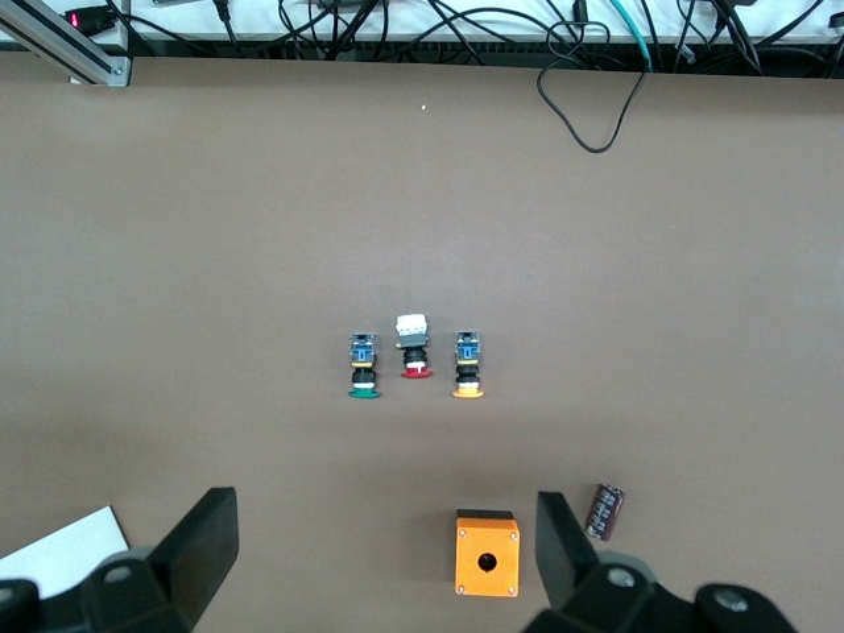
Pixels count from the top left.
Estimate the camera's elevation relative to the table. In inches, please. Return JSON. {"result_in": 25.8}
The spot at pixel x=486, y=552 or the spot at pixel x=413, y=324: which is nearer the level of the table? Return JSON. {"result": "spot at pixel x=413, y=324"}
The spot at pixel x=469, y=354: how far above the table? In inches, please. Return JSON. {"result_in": 1.4}
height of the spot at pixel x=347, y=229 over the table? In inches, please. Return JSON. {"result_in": 0.0}
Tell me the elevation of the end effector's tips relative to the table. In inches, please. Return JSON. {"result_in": 19.3}
